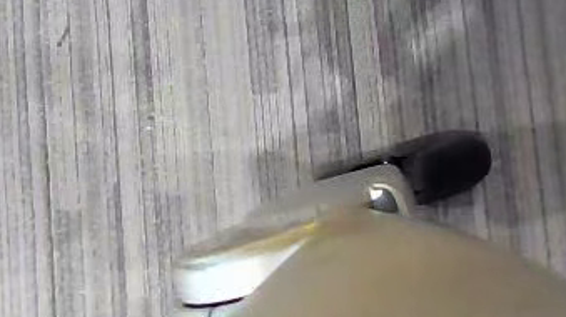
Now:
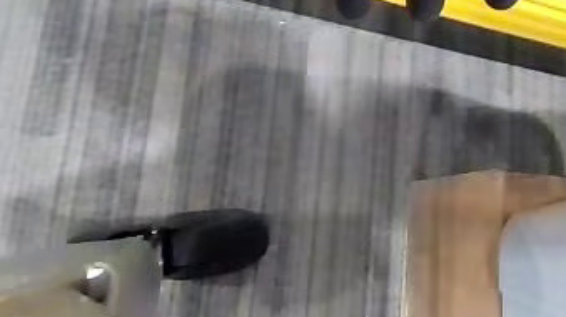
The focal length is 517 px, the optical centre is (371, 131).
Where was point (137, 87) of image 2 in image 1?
[337, 29]
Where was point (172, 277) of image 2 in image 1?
[416, 201]
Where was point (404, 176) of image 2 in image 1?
out of view
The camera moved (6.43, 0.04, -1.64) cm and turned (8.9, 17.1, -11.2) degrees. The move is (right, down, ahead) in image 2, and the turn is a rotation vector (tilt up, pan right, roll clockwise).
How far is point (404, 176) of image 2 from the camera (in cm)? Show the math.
Match in image 1: out of view, so can't triangulate
Depth by eye: about 67.5 cm
